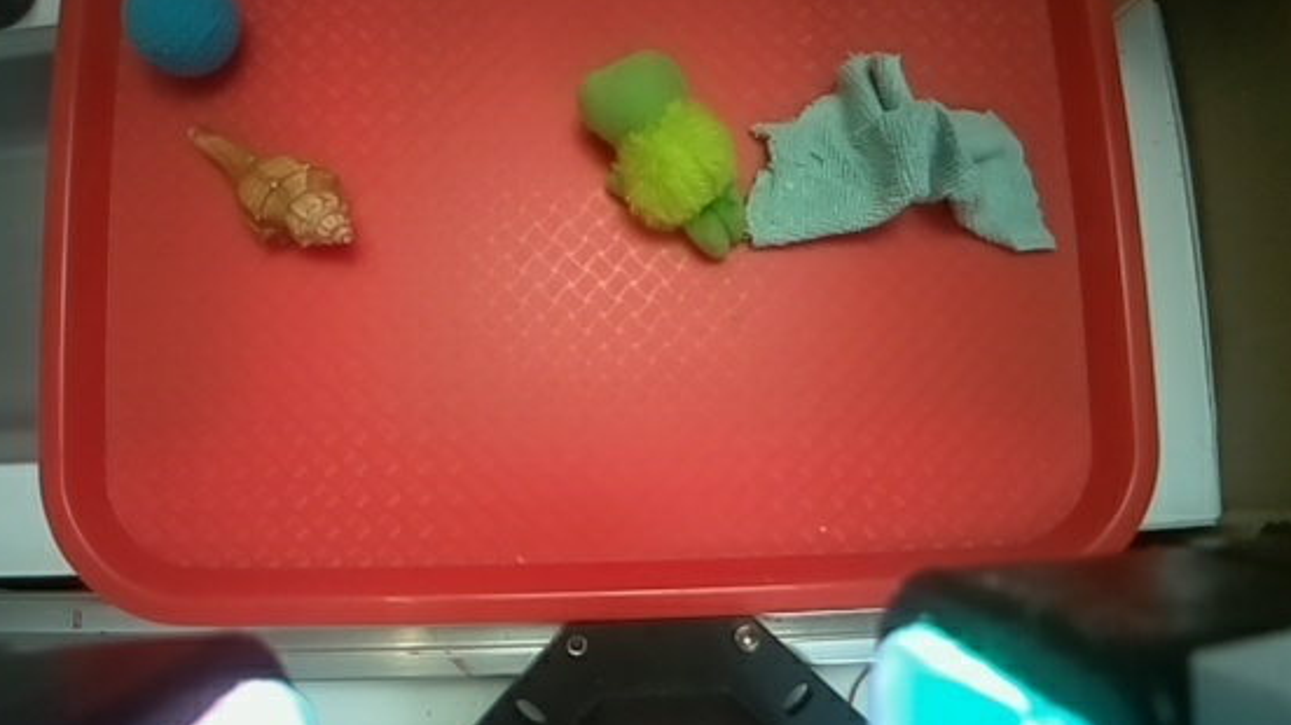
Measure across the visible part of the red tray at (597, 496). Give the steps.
Real size ≈ 40.9 cm
Edge pixels: (47, 233), (1137, 233)
Size in the image = 1137 - 47 = 1090 px
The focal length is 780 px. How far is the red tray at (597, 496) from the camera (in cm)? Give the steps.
Depth = focal length · real size / size in the image = 780 · 40.9 / 1090 = 29.3 cm
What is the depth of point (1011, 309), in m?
0.289
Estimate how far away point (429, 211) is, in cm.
28.6
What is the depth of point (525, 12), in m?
0.291
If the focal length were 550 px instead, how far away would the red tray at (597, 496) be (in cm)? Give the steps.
Depth = focal length · real size / size in the image = 550 · 40.9 / 1090 = 20.6 cm
